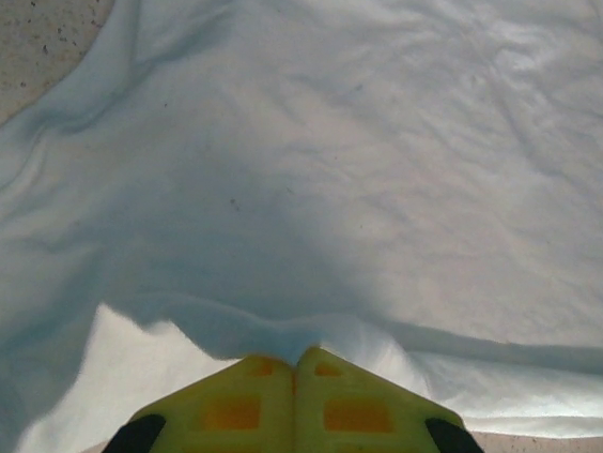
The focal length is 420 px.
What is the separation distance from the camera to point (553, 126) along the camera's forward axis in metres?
0.340

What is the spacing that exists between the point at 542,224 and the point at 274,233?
0.736 feet

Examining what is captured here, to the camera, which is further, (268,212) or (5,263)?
(268,212)

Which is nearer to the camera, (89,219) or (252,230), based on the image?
(89,219)

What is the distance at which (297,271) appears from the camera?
10.01 inches

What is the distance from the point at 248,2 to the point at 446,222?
0.638ft

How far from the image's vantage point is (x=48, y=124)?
0.203 m

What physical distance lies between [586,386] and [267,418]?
0.370 metres

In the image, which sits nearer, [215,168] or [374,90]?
[215,168]

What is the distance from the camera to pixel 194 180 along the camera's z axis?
231 millimetres

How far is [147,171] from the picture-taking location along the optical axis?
0.221 metres

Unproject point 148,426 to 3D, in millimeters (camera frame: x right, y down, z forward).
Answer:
(-23, 30, 61)

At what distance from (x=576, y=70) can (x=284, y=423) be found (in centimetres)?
40.5

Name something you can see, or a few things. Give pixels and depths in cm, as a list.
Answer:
- t-shirt (321, 155): 26.1 cm

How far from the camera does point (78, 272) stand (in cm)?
20.8

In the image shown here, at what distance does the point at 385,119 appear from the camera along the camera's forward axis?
0.279 m

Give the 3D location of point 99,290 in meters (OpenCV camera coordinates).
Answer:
(-0.104, 0.033, 0.211)

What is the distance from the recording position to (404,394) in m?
0.071
